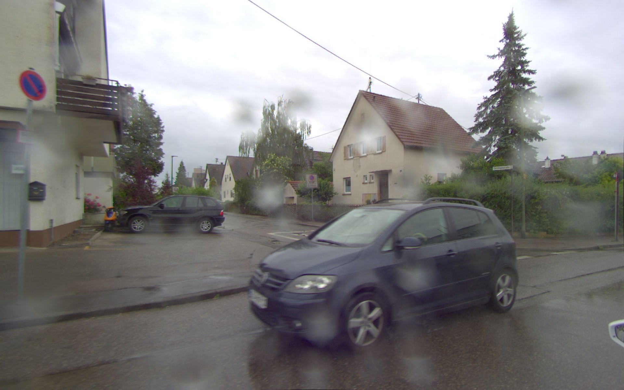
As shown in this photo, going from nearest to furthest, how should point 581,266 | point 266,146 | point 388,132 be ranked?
point 581,266
point 388,132
point 266,146

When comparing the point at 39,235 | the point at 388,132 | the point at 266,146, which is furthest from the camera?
the point at 266,146

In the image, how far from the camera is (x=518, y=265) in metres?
4.98

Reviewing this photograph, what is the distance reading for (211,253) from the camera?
852cm

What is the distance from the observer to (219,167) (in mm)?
71486

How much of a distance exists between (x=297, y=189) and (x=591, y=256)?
67.7 feet

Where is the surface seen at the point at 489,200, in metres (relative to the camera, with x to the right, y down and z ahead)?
(7.77, 0.14, 14.18)

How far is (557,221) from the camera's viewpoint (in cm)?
1491

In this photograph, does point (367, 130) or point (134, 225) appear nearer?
point (134, 225)

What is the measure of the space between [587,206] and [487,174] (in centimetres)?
527

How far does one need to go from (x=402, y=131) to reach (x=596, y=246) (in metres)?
13.0

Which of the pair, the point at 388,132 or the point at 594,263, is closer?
the point at 594,263

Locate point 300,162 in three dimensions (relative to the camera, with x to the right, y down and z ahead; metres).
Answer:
(-1.57, -3.75, 36.31)

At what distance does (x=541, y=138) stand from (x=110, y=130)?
768 inches

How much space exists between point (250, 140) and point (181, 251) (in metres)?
27.0

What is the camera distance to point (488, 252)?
14.9 feet

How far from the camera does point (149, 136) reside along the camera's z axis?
3059cm

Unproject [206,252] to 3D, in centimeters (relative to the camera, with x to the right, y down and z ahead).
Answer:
(-292, 143, 866)

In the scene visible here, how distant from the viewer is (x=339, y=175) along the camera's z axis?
28.2 meters

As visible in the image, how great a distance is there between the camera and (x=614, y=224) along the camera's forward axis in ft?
59.2

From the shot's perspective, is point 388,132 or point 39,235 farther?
point 388,132

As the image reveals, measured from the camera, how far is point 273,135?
34493 millimetres

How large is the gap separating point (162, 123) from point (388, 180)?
21.7m
